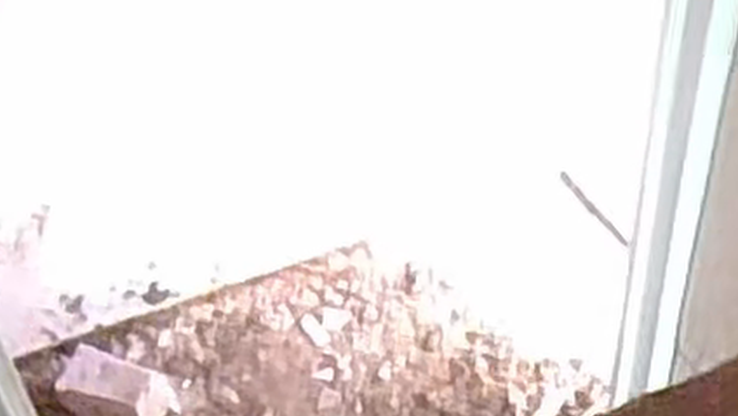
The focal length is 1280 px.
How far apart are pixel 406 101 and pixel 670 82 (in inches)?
36.25

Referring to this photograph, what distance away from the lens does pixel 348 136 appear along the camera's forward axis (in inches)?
76.86

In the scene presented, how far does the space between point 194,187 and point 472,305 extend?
440 millimetres

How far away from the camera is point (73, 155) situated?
1.897 m

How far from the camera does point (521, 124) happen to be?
1.955 meters

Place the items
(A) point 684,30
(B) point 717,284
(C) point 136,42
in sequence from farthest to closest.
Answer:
(C) point 136,42 → (B) point 717,284 → (A) point 684,30

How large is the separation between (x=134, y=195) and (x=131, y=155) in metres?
0.078

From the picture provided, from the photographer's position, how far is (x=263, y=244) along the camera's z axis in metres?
1.848

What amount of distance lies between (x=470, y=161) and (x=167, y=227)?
45.8 centimetres

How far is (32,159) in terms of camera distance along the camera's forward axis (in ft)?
6.206

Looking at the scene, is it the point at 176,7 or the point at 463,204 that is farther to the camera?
the point at 176,7

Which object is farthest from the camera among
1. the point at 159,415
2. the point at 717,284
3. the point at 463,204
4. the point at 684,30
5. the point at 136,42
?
the point at 136,42

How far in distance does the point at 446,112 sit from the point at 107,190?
525mm

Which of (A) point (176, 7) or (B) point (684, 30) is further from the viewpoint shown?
(A) point (176, 7)

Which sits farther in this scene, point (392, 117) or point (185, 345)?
point (392, 117)

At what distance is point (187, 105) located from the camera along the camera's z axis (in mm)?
1986

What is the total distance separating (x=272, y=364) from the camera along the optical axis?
67.75 inches

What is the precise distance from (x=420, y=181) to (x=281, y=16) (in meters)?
0.439

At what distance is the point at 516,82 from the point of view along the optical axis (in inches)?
79.87

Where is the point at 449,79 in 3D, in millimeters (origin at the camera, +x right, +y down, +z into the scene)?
(129, -206, 2037)

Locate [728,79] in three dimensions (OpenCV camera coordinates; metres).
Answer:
(0.302, -0.109, 1.054)

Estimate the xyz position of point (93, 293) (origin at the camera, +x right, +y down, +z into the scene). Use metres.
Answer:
(-0.372, 0.116, 1.763)

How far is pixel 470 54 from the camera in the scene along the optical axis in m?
2.079
